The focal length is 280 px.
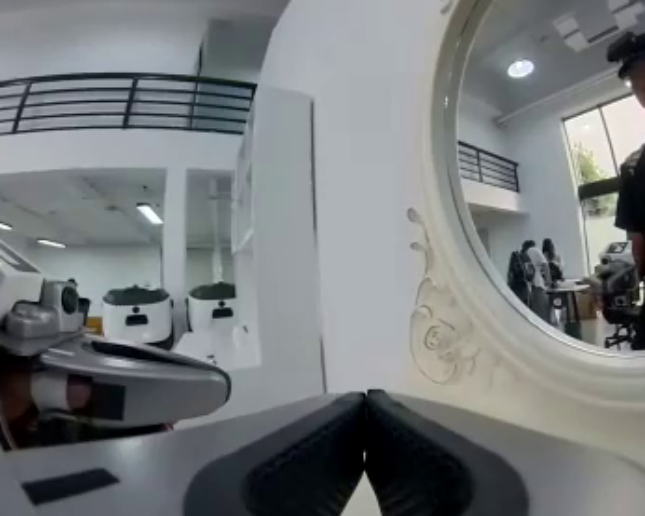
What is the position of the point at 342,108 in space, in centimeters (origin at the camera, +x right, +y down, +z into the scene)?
(5.4, -49.3, 86.4)

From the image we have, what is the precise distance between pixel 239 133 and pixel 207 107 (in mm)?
506

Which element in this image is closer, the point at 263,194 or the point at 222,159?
the point at 263,194

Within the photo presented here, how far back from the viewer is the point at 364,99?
27.94 inches

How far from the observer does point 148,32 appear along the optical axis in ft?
9.662

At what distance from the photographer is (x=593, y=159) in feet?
0.714

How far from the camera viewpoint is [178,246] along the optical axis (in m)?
2.814

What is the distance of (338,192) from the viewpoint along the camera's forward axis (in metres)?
0.896

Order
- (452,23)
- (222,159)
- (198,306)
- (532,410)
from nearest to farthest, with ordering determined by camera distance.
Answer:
(532,410) → (452,23) → (198,306) → (222,159)

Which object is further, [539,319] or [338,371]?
[338,371]

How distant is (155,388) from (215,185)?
153.45 inches

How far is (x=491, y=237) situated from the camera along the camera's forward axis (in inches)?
14.06

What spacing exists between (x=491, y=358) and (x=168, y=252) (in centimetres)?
303.8

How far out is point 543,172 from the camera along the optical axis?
0.279m

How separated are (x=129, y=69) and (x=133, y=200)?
1.734 metres

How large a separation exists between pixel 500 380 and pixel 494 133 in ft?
1.155

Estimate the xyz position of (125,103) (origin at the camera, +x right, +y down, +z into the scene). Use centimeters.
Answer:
(-232.0, -173.9, 275.3)

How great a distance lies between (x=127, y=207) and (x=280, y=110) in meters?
3.884

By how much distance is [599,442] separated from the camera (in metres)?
0.177

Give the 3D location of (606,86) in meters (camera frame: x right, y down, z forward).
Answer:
(0.309, -0.196, 0.188)

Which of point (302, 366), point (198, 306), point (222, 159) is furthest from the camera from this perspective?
point (222, 159)

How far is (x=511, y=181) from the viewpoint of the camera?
32.3cm

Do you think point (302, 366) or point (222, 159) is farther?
point (222, 159)
